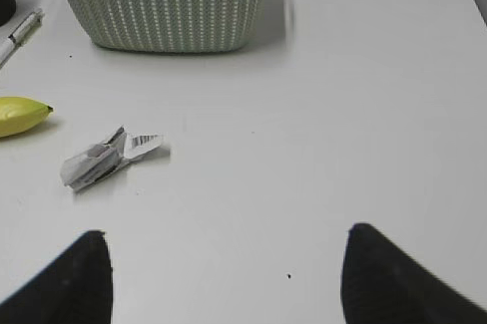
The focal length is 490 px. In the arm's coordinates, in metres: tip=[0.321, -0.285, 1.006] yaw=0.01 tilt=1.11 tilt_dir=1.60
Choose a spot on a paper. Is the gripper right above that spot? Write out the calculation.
Paper: pixel (104, 161)
Going straight down, the gripper lands: below the image
Gap right in the image ≈ -0.104 m
Gap up in the image ≈ 0.197 m
Image right, in the arm's axes = (cos(yaw), sin(yaw)) = (cos(0.01), sin(0.01)) = (1.000, 0.010)
Image up, in the arm's axes = (-sin(yaw), cos(yaw)) = (-0.010, 1.000)
Move = gap right × image right + gap up × image up = -0.104 × (1.000, 0.010) + 0.197 × (-0.010, 1.000) = (-0.106, 0.196) m
Target = tip + move = (0.321, -0.285) + (-0.106, 0.196) = (0.215, -0.089) m
Length of the move = √((-0.106)² + 0.196²) = 0.223 m
Lined up (within 0.02 m)? 0.223 ≥ 0.02, so no
